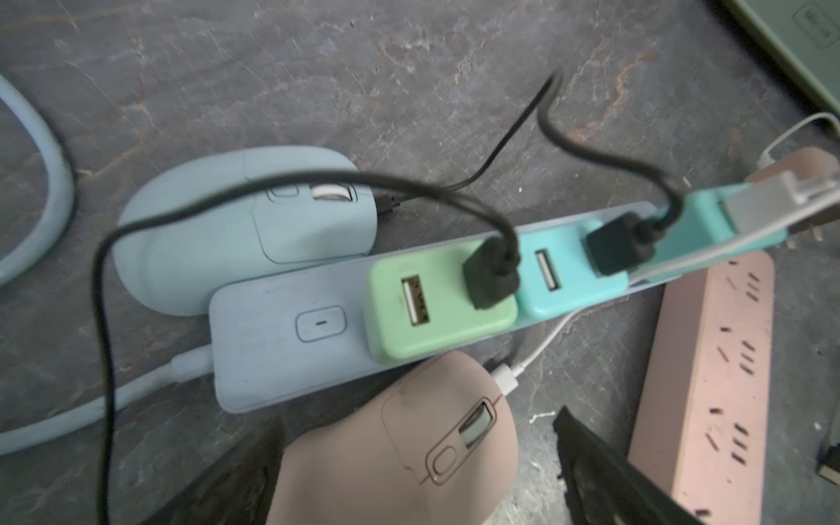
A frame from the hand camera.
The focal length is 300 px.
Input: If the green charger at [421, 314] were stacked directly on top of the teal charger at [561, 285], which way would the green charger at [421, 314] have to shift sideways in the image: right or left?
Output: right
Input: Does a tool sliding straight from the green charger at [421, 314] to the teal charger at [561, 285] move toward the image's left edge?
Output: no
Input: If the picture were mirrored top-to-bottom, would the teal charger at [561, 285] then sit nearer the bottom edge than the pink wireless mouse?
Output: yes
